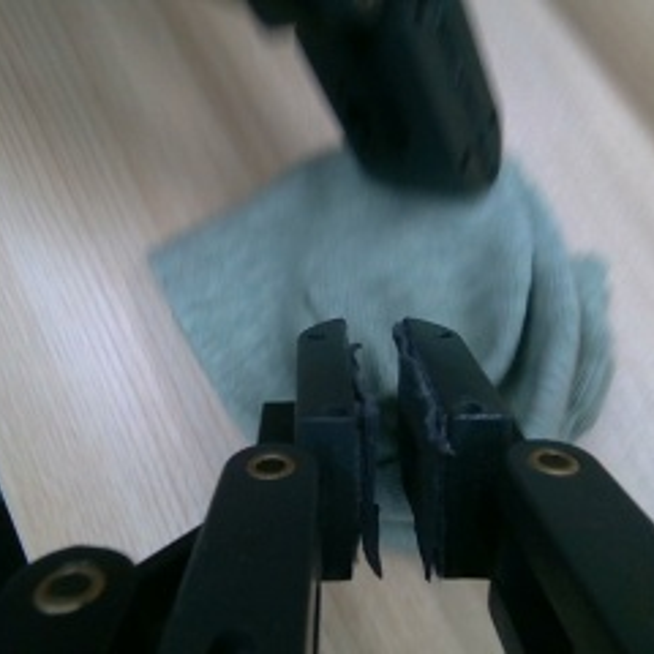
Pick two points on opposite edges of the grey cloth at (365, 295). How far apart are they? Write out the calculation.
True size ≈ 9.5 cm
Edges: (167, 295), (606, 295)
Size in pixels = 606 - 167 = 439 px
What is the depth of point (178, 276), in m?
0.129
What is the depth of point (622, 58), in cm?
14.1
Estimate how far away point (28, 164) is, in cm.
14.1
